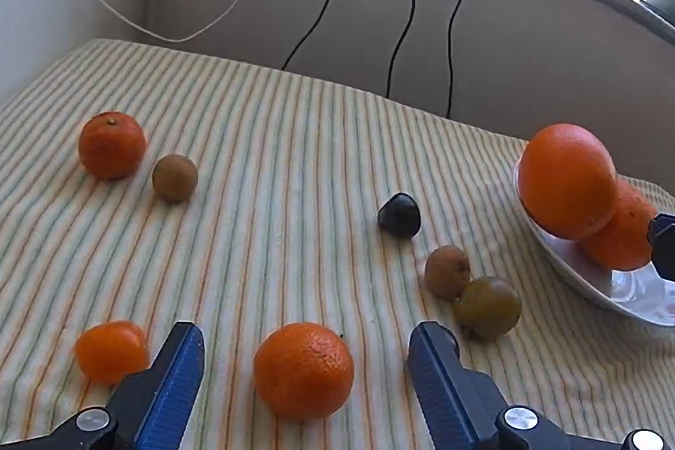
I'm about to grab the tangerine. How wide is it?
about 0.037m
How distant is the tangerine at x=304, y=371 from the striped table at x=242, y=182?
about 0.140m
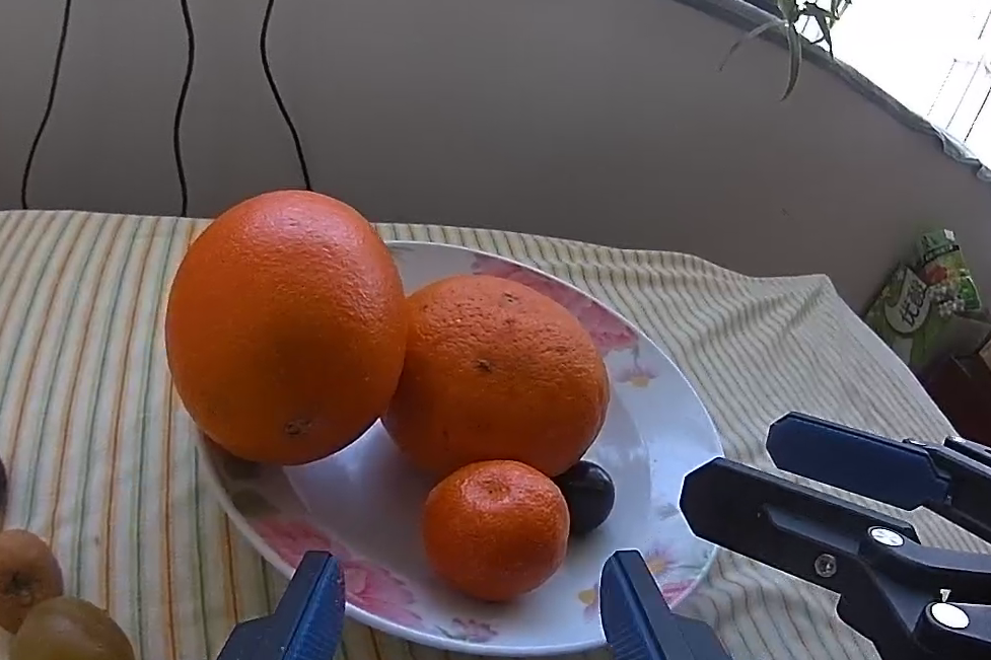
I'm about to grab the mandarin. How wide is it?
about 0.037m
How distant is the mandarin at x=496, y=529 from the plum at x=590, y=497?
about 0.054m
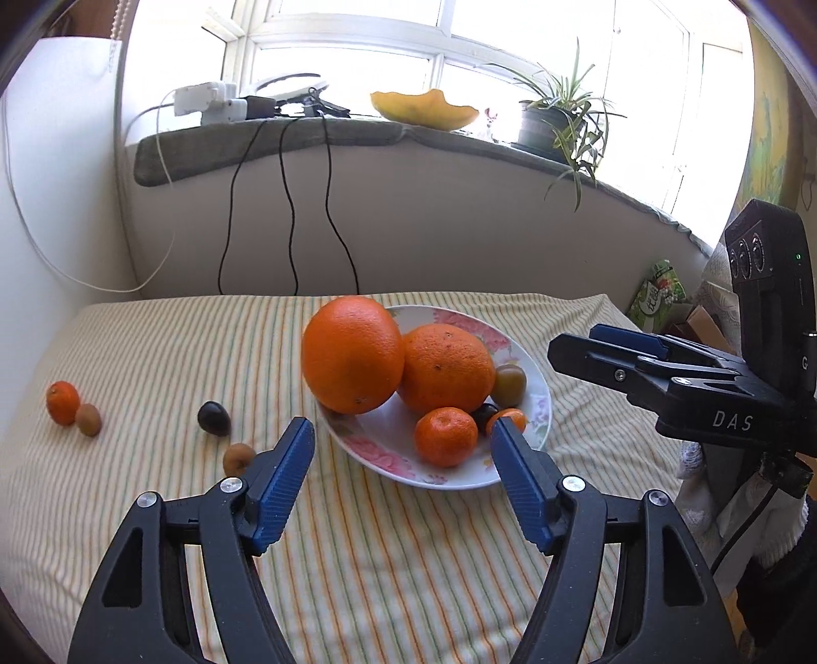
How distant is the dark plum at x=213, y=418 from the power strip at x=209, y=102?
about 0.428m
